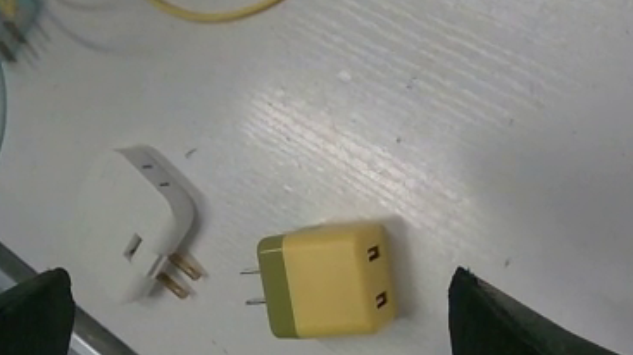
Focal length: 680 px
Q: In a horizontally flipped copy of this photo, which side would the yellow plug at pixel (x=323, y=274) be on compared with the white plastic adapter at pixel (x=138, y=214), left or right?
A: left
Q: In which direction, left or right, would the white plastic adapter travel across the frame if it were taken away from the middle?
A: left
